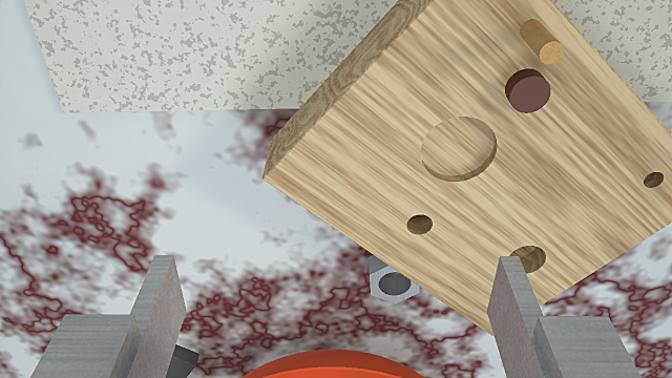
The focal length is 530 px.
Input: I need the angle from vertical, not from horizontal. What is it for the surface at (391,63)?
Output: 90°
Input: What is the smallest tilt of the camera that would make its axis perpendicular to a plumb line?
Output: 55°
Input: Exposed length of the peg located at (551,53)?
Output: 2 centimeters
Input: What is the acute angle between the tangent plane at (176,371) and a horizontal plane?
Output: 0°
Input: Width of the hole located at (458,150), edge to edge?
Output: 3 centimeters
